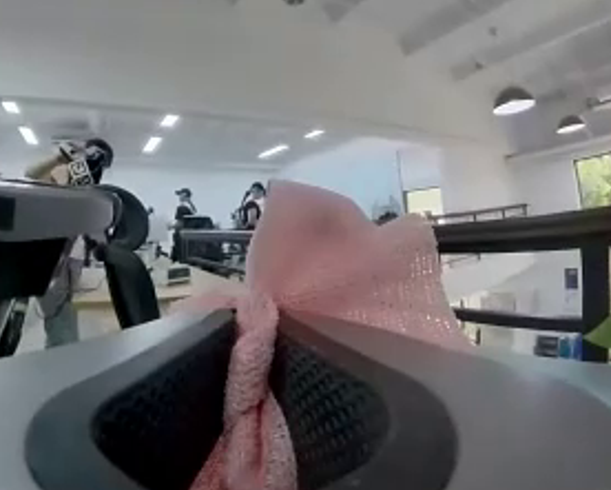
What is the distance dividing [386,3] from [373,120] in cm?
175.1

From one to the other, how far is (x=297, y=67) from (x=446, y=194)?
149.79 inches

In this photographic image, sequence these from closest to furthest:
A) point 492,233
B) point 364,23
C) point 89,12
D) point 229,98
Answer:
point 492,233 → point 89,12 → point 229,98 → point 364,23

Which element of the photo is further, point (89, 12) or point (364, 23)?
point (364, 23)

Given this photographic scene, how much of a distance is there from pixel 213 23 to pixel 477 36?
170.18 inches

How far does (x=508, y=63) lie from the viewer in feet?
17.294

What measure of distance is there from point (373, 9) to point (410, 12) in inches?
24.42

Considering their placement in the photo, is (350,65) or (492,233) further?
(350,65)

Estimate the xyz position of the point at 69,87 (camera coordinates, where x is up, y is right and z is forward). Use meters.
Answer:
(1.397, -2.256, 2.443)

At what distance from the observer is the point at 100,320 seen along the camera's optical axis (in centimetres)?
121.7

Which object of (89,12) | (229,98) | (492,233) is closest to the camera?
(492,233)

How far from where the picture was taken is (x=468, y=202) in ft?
21.502

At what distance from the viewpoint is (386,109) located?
5039mm

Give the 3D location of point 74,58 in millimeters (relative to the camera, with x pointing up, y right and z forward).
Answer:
(1704, -2249, 2398)

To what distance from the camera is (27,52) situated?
2.107 meters

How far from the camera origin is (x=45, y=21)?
6.947 ft

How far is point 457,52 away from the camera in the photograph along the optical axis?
510.1 centimetres

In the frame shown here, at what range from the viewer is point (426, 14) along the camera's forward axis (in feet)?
13.623

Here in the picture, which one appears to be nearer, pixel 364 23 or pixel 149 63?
pixel 149 63

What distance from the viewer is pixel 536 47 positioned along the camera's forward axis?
449.2cm

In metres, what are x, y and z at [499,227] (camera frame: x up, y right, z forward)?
(0.022, 0.469, 0.791)

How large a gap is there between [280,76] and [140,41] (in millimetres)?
1807

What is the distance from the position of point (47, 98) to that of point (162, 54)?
1.311m
